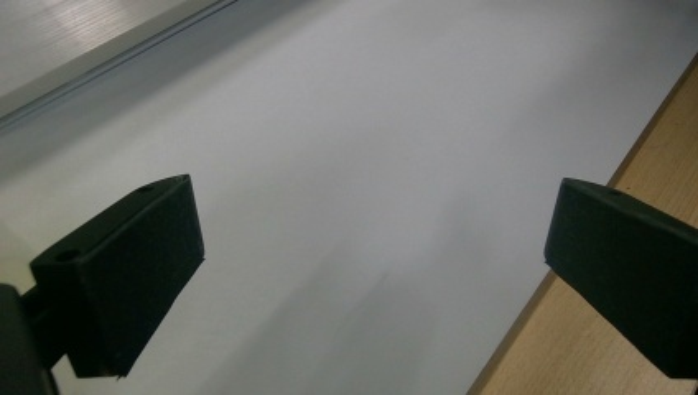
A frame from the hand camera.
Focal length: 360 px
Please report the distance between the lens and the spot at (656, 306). 66 mm
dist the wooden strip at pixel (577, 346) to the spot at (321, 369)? 89 mm
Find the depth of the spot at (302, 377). 120 mm
